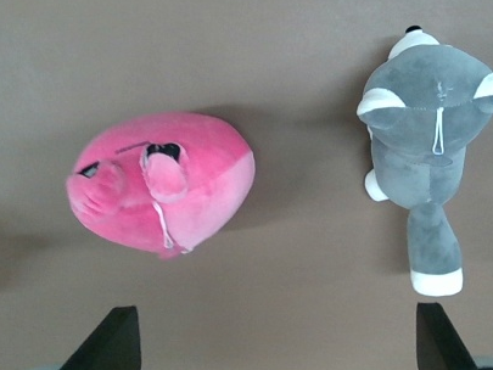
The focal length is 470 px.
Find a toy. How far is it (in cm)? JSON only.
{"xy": [162, 179], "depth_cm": 38.5}
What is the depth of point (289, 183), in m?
0.578
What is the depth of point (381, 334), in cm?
61.3
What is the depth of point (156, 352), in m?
0.617
